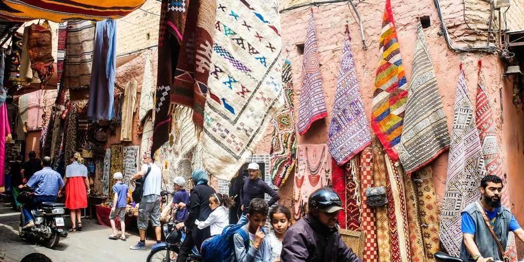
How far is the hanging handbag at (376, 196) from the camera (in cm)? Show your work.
Edges: (366, 196), (387, 196)
True span ≈ 27.5 cm
Span in pixels = 387 - 366 = 21 px
Focal length ≈ 380 px
Depth = focal length · true span / span in pixels = 380 · 27.5 / 21 = 497.6 cm
